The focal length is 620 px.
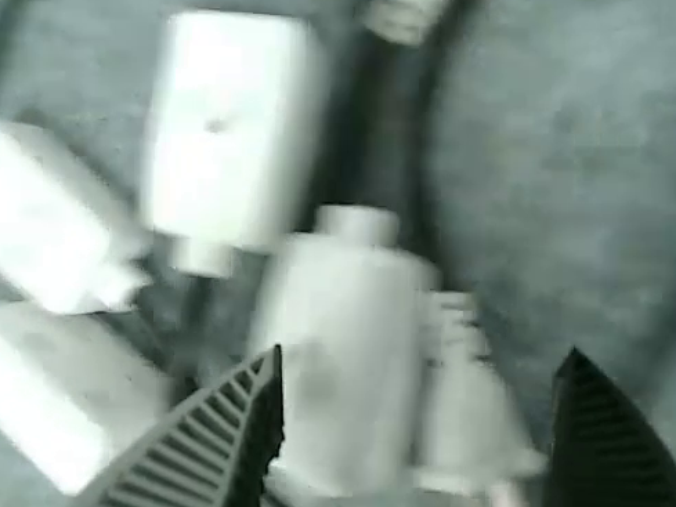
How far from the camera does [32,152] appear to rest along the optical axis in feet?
0.501

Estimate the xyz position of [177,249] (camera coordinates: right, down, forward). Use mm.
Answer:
(-42, -1, 163)

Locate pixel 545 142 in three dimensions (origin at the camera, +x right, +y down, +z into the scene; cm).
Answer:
(4.4, -2.3, 13.2)

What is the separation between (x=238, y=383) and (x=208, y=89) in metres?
0.064

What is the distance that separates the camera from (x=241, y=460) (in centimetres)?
9.3

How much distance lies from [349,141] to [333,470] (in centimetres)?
7.3

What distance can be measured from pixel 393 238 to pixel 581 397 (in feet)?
0.182

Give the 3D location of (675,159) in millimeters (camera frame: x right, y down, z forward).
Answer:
(67, -19, 124)

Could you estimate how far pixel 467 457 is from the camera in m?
0.126

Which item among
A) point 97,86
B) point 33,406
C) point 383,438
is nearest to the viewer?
point 383,438

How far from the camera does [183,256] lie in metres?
0.138

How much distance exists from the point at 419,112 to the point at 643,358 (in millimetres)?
70

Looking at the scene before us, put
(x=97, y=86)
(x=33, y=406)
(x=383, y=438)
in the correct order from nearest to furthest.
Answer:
(x=383, y=438)
(x=33, y=406)
(x=97, y=86)

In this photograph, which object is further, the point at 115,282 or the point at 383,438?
the point at 115,282

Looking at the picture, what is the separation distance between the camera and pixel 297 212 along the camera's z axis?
151mm

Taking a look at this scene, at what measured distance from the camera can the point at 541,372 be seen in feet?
0.434

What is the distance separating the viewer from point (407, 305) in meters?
0.124

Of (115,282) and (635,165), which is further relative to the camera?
(115,282)

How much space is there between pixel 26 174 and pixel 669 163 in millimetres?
143

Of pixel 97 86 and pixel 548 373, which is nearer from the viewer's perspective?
pixel 548 373

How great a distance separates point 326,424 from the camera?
0.119 metres

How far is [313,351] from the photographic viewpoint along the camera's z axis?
0.402 feet

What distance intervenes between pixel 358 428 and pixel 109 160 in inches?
3.99
